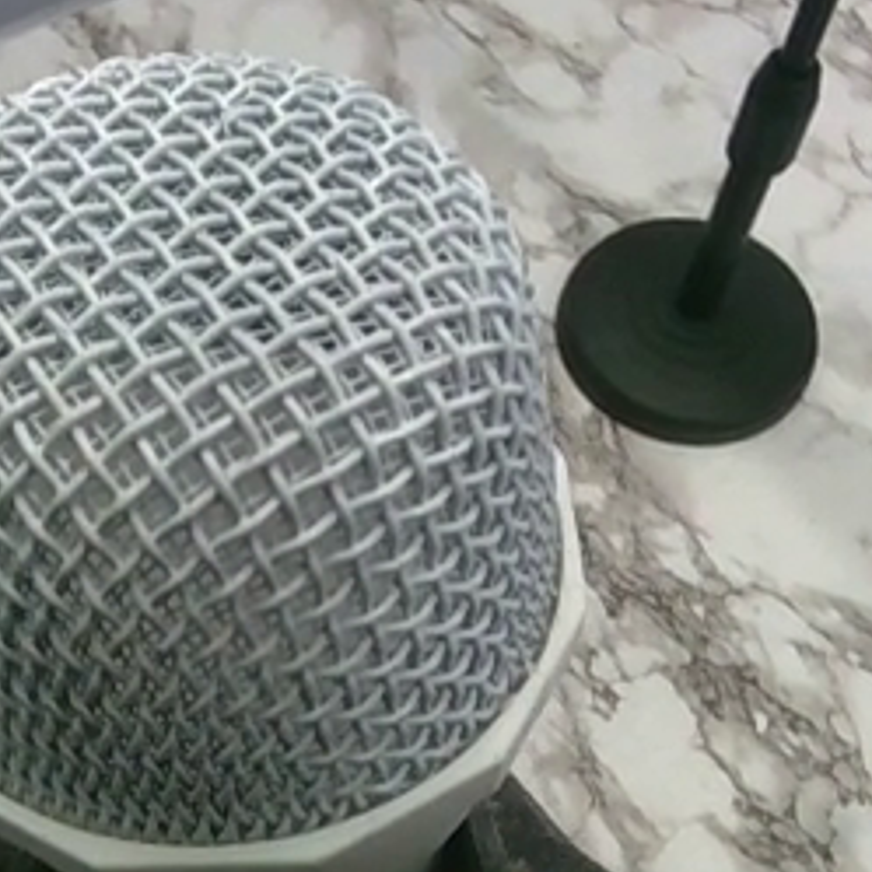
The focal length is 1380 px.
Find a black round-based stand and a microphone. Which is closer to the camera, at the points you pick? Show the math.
Black round-based stand: pixel (709, 372), depth ≈ 56.3 cm
Microphone: pixel (225, 600), depth ≈ 7.4 cm
Comparison: 7.4 < 56.3
Closer to the camera: microphone
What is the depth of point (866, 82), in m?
0.657
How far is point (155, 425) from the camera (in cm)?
7.2
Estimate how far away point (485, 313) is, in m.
0.079
